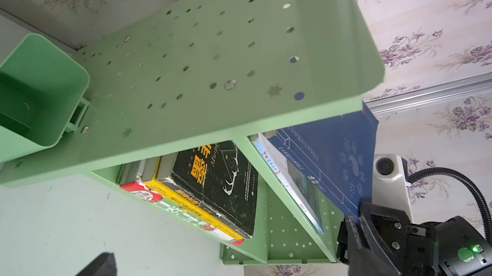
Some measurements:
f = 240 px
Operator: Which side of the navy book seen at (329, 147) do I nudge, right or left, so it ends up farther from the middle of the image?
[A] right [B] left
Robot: [B] left
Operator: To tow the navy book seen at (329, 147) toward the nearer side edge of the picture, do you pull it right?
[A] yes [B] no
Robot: [A] yes
